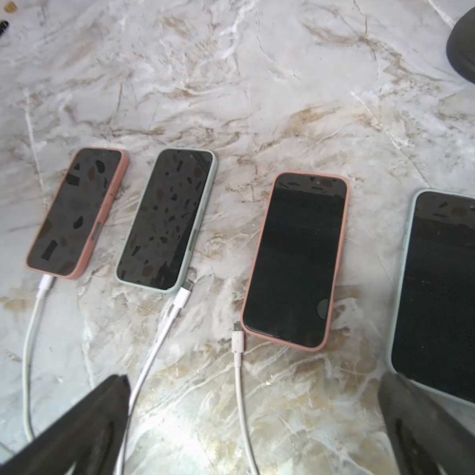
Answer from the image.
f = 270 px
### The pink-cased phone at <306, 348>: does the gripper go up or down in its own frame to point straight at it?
Down.

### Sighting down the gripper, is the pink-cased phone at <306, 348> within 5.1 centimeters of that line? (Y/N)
N.

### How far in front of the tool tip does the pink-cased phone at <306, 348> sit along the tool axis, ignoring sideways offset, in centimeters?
Approx. 8.8 centimeters.

